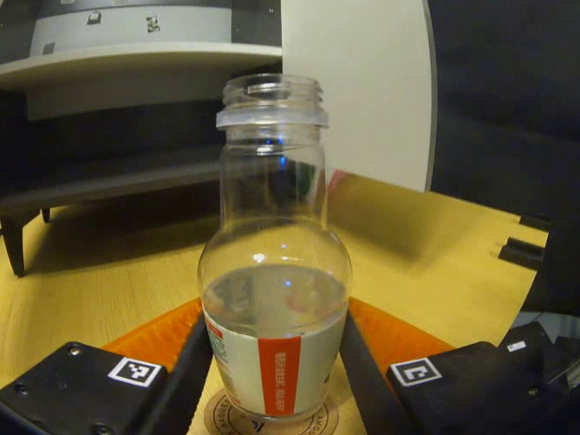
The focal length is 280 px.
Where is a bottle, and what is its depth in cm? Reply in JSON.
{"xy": [275, 262], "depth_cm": 9.4}
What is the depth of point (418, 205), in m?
0.560
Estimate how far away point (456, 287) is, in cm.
28.9
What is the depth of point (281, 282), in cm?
9.2
